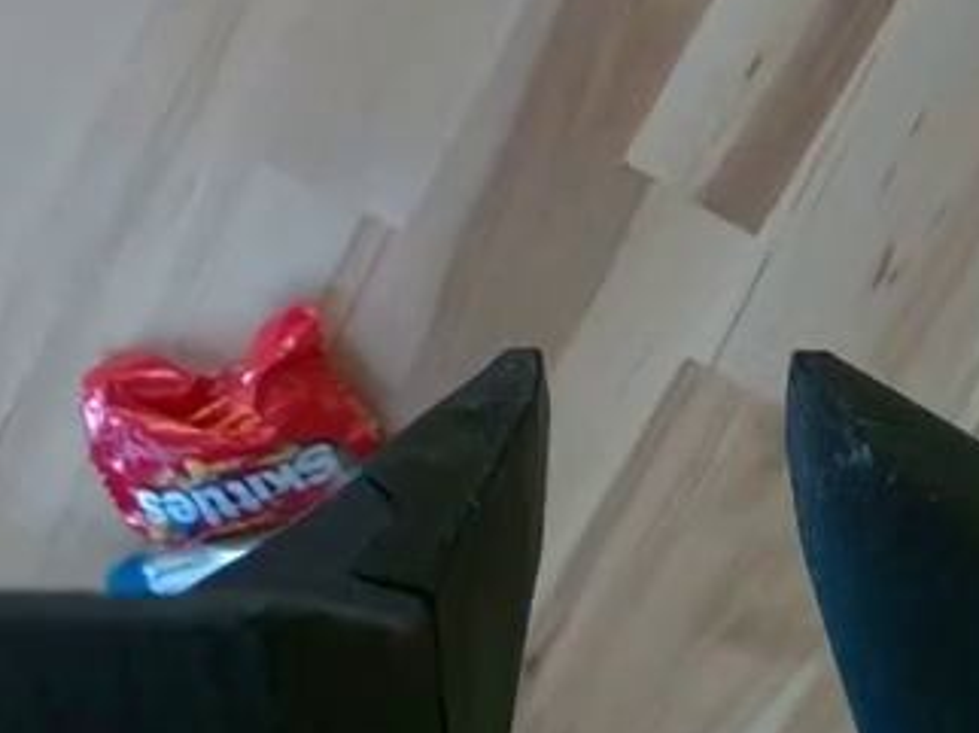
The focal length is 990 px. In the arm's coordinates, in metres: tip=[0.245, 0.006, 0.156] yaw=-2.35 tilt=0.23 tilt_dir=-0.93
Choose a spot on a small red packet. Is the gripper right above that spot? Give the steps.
Small red packet: pixel (226, 448)
Going straight down, the gripper lands at: (604, 227)
Error right in the picture ≈ -0.102 m
Error up in the picture ≈ -0.055 m
Picture right, in the arm's axes = (cos(yaw), sin(yaw)) = (cos(-2.35), sin(-2.35)) = (-0.703, -0.711)
Picture up, in the arm's axes = (-sin(yaw), cos(yaw)) = (0.711, -0.703)
Move = error right × picture right + error up × picture up = -0.102 × (-0.703, -0.711) + (-0.055) × (0.711, -0.703) = (0.033, 0.111) m
New position = tip + move = (0.245, 0.006) + (0.033, 0.111) = (0.278, 0.117) m
Length of the move = √(0.033² + 0.111²) = 0.116 m
Lined up (within 0.02 m)? 0.116 ≥ 0.02, so no
